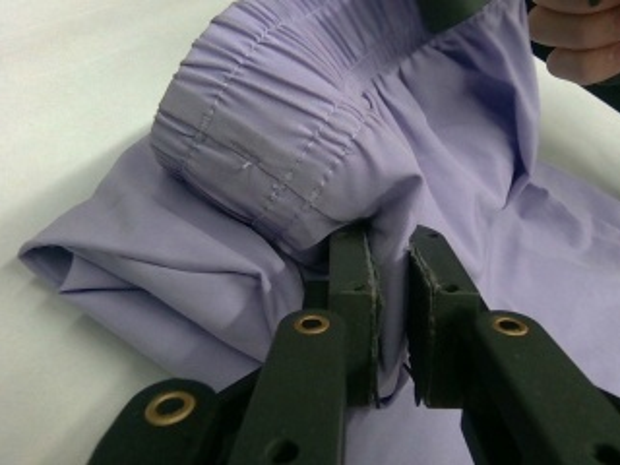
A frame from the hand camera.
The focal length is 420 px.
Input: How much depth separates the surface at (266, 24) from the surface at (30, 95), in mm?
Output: 49 mm
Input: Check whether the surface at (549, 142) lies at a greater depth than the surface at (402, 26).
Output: yes
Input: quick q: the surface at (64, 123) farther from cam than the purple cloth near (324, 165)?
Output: yes
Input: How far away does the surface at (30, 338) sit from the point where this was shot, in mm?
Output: 101 mm
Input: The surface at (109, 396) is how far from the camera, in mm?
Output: 99 mm
